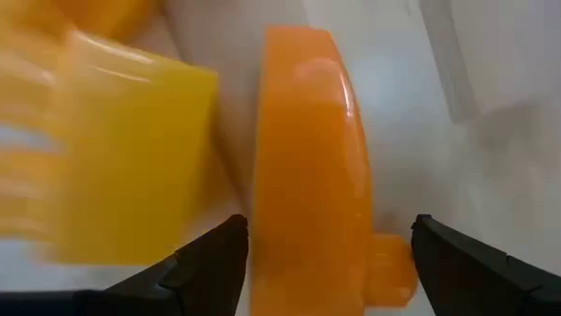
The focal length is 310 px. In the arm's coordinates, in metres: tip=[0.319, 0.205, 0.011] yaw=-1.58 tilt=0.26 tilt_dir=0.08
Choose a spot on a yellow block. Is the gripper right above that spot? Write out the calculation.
Yellow block: at (129, 151)
Where the gripper would land: (331, 228)
Error right in the picture: about -0.062 m
Error up in the picture: about 0.027 m
Picture right, in the arm's axes = (cos(yaw), sin(yaw)) = (cos(-1.58), sin(-1.58)) = (-0.009, -1.000)
Picture up, in the arm's axes = (-sin(yaw), cos(yaw)) = (1.000, -0.009)
Move = error right * picture right + error up * picture up = -0.062 * (-0.009, -1.000) + 0.027 * (1.000, -0.009) = (0.028, 0.062) m
New position = tip + move = (0.319, 0.205) + (0.028, 0.062) = (0.347, 0.267) m
Length of the move = sqrt(0.028^2 + 0.062^2) = 0.068 m
Lined up (within 0.02 m)? 0.068 >= 0.02, so no
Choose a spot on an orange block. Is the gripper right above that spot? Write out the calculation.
Orange block: at (310, 228)
Where the gripper would land: (331, 228)
Error right in the picture: about -0.007 m
Error up in the picture: about 0.002 m
Picture right, in the arm's axes = (cos(yaw), sin(yaw)) = (cos(-1.58), sin(-1.58)) = (-0.009, -1.000)
Picture up, in the arm's axes = (-sin(yaw), cos(yaw)) = (1.000, -0.009)
Move = error right * picture right + error up * picture up = -0.007 * (-0.009, -1.000) + 0.002 * (1.000, -0.009) = (0.002, 0.007) m
New position = tip + move = (0.319, 0.205) + (0.002, 0.007) = (0.321, 0.212) m
Length of the move = sqrt(0.002^2 + 0.007^2) = 0.007 m
Lined up (within 0.02 m)? 0.007 < 0.02, so yes
